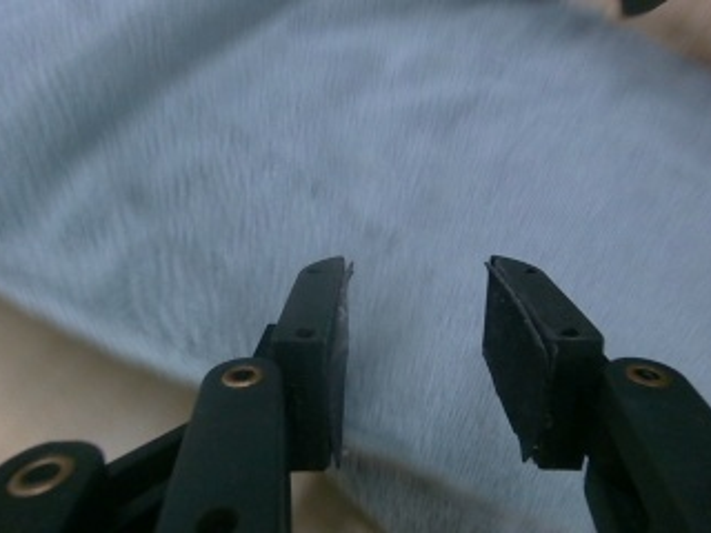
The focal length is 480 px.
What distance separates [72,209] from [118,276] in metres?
0.031

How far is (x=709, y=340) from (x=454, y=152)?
12.7 centimetres

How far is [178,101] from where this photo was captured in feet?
0.626

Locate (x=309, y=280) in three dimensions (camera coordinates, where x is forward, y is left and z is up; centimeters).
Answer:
(9.4, 0.9, -0.3)

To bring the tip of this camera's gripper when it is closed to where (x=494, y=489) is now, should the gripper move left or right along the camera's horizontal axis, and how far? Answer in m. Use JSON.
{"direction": "right", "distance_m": 0.027}

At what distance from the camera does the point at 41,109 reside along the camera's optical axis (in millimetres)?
168

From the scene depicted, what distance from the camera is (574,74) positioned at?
26.3 centimetres

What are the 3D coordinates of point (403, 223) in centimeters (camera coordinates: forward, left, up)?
(18.0, -1.8, 1.6)

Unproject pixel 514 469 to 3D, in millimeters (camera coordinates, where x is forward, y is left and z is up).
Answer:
(136, -45, -58)

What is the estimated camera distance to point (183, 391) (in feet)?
0.420

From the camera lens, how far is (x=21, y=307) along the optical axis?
138 millimetres

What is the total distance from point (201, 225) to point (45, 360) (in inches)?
2.32

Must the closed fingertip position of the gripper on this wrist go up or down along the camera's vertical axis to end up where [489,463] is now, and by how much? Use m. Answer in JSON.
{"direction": "down", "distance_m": 0.050}

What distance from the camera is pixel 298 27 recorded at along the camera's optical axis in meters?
0.229

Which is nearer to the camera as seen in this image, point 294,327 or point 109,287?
point 294,327

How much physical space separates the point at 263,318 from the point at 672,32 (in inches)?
13.36

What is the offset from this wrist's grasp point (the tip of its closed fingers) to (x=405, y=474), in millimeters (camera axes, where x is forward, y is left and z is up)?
(22, -1, -51)

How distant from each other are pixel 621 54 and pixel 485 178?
15.9 cm

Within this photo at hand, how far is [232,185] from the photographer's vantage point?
0.566ft

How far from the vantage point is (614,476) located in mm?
66

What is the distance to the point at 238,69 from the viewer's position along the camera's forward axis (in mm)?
207

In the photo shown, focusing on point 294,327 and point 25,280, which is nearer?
point 294,327

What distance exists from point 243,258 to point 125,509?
0.339 feet

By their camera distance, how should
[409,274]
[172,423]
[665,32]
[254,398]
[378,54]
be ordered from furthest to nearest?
[665,32] → [378,54] → [409,274] → [172,423] → [254,398]

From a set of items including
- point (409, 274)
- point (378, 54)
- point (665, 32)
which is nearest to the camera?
point (409, 274)

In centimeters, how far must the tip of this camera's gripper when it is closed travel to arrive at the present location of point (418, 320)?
5.0

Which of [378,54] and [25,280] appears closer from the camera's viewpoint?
[25,280]
